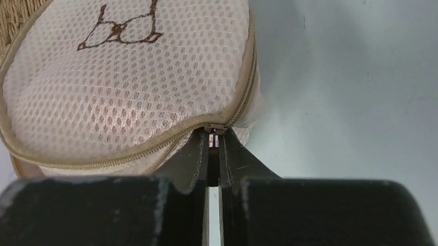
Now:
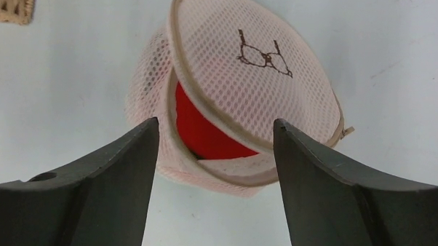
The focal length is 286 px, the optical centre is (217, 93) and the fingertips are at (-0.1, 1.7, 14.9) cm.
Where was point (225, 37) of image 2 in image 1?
[81, 25]
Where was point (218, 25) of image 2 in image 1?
[83, 13]
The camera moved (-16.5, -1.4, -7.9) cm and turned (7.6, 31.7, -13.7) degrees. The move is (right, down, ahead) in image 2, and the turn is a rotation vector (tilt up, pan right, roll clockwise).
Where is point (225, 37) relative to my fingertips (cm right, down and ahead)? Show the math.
In image 1: (81, 25)
Lens distortion: small
Without the rotation = (81, 25) rotated by (-7.6, -31.7, 13.7) degrees = (-172, -36)
Parallax in x = -172 - 225 = -397 px
Pixels from centre = -172 - 217 = -389 px
Depth = (focal length × move right - pixels from centre × move ahead) / parallax = (286 × (-16.5) - (-389) × (-7.9)) / (-397) = (-4719 - 3073.1) / (-397) = -7792.1 / (-397) = 19.6 cm
Right of the camera = (x - centre x) × depth / focal length = (225 - 217) × 19.6 / 286 = 0.5 cm
Down from the camera = (y - centre y) × depth / focal length = (37 - 93) × 19.6 / 286 = -3.8 cm
From the fingertips = (right, down, depth) - fingertips = (0.5, -3.8, 19.6) - (-0.1, 1.7, 14.9) = (0.6, -5.5, 4.7) cm
Between the fingers? no
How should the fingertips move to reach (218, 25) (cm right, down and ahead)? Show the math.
In image 1: (83, 13)
Lens distortion: small
Without the rotation = (83, 13) rotated by (-7.6, -31.7, 13.7) degrees = (-159, -50)
Parallax in x = -159 - 218 = -377 px
Pixels from centre = -159 - 217 = -376 px
Depth = (focal length × move right - pixels from centre × move ahead) / parallax = (286 × (-16.5) - (-376) × (-7.9)) / (-377) = (-4719 - 2970.4) / (-377) = -7689.4 / (-377) = 20.4 cm
Right of the camera = (x - centre x) × depth / focal length = (218 - 217) × 20.4 / 286 = 0.1 cm
Down from the camera = (y - centre y) × depth / focal length = (25 - 93) × 20.4 / 286 = -4.9 cm
From the fingertips = (right, down, depth) - fingertips = (0.1, -4.9, 20.4) - (-0.1, 1.7, 14.9) = (0.2, -6.6, 5.5) cm
Between the fingers? no
